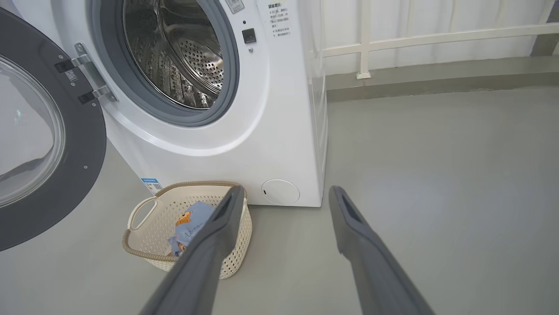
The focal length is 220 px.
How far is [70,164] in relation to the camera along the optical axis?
1.509ft

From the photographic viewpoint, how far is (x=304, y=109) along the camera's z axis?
1.380ft

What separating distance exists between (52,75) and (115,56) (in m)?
0.12

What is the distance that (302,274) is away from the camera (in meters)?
0.49

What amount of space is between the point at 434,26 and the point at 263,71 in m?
1.03

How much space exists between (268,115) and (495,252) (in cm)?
55.6

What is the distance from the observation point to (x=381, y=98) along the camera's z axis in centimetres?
111.8

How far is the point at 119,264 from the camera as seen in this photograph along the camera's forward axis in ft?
2.02

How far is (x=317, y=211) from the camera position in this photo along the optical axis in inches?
24.30

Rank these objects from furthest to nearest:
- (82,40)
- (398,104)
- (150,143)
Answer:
(398,104)
(150,143)
(82,40)

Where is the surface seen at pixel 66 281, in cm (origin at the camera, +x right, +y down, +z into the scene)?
(-61.6, 36.4, 60.4)

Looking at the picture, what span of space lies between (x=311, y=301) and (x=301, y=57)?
469mm

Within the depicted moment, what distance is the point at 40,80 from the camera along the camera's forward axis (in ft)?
1.32

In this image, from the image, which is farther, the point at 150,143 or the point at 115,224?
the point at 115,224

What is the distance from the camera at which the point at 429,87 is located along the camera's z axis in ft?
3.40

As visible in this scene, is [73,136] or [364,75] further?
[364,75]

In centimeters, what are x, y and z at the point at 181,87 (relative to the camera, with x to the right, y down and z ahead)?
(-26.9, -19.2, 60.9)

